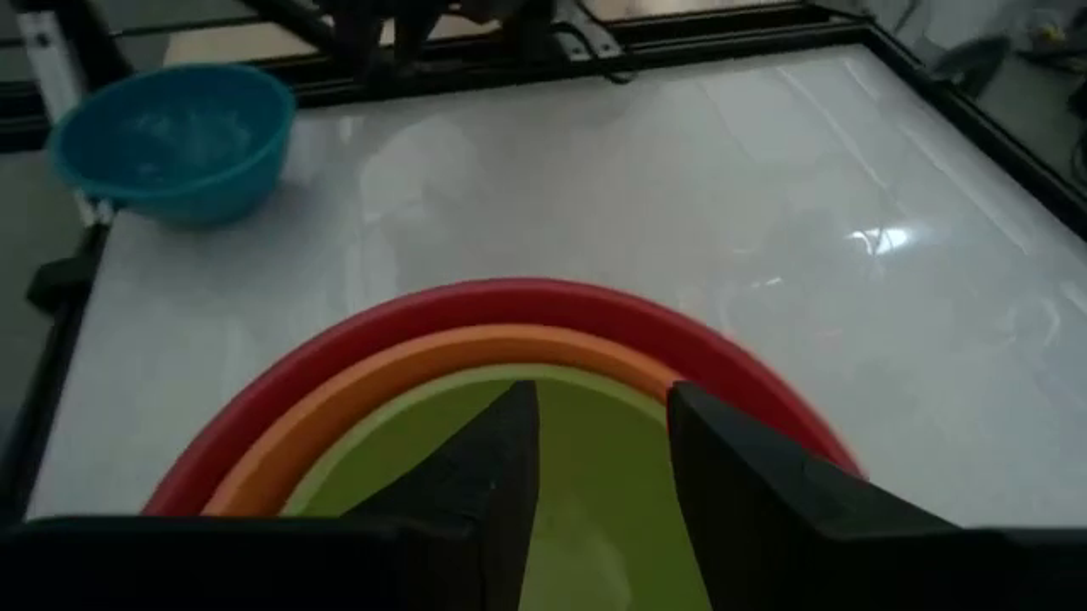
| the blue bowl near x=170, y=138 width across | 15.0 cm |
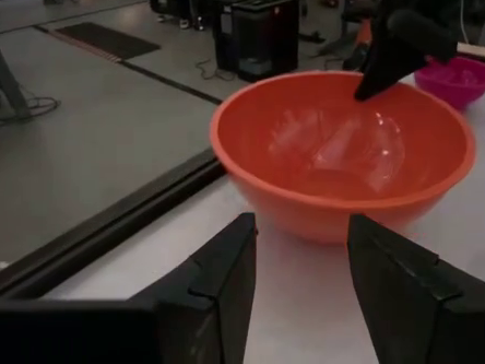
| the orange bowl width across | 19.1 cm |
